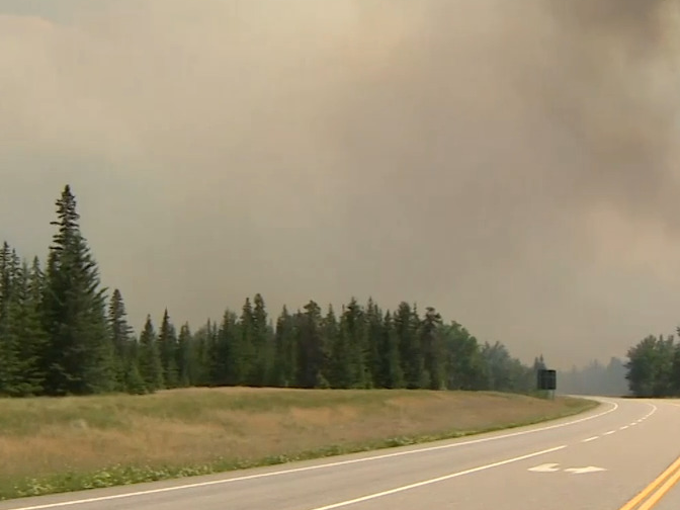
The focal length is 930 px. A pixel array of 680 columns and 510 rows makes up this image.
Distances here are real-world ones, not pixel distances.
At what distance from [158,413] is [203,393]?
80.1ft

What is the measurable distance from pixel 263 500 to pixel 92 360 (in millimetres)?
64988

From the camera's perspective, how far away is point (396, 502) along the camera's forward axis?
1536cm

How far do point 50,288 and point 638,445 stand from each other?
6005 centimetres

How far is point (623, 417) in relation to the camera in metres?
56.0

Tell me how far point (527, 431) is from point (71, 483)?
26.8m

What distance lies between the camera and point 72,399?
57.8m

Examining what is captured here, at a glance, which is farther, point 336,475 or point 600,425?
point 600,425

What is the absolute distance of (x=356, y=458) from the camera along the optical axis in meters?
27.0

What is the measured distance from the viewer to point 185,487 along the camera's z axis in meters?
18.9

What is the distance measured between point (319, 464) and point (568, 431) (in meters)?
19.3

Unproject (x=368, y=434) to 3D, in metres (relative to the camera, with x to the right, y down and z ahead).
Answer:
(1.33, 8.40, 43.12)

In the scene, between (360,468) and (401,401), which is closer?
(360,468)

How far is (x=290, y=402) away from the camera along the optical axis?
66343 millimetres

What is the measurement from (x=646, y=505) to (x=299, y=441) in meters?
25.1

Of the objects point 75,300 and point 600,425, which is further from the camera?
point 75,300

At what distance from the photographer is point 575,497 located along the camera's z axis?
15.8 metres

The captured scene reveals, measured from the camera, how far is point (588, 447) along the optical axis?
29.2 meters

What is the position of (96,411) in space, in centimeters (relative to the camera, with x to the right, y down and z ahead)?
(-1315, 846, 4955)

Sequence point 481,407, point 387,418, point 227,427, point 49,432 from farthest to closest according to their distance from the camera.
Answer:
point 481,407 > point 387,418 > point 227,427 > point 49,432

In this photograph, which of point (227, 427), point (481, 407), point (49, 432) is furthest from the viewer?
point (481, 407)

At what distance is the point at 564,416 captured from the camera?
6239cm

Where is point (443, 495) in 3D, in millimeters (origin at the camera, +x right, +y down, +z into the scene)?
(1824, 4246, 16322)
